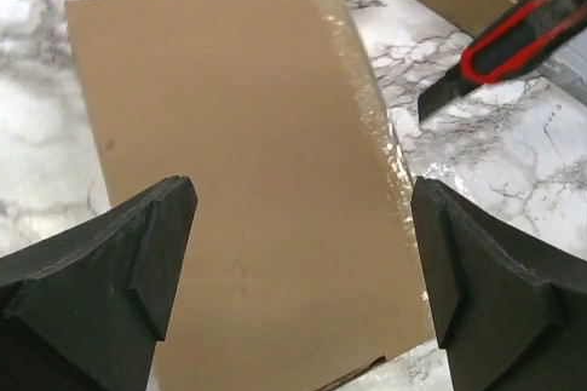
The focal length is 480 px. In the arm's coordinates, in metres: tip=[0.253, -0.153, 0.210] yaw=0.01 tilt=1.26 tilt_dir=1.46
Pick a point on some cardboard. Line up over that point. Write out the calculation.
Cardboard: pixel (240, 87)
Going straight down, the gripper lands at: (226, 243)
Offset right in the image ≈ 0.002 m
Offset up in the image ≈ 0.096 m
Image right, in the arm's axes = (cos(yaw), sin(yaw)) = (cos(0.01), sin(0.01)) = (1.000, 0.010)
Image up, in the arm's axes = (-sin(yaw), cos(yaw)) = (-0.010, 1.000)
Move = offset right * image right + offset up * image up = 0.002 * (1.000, 0.010) + 0.096 * (-0.010, 1.000) = (0.001, 0.096) m
Goal = tip + move = (0.253, -0.153) + (0.001, 0.096) = (0.254, -0.057) m
Distance to move = sqrt(0.001^2 + 0.096^2) = 0.096 m
Lined up already (within 0.02 m)? 0.096 >= 0.02, so no
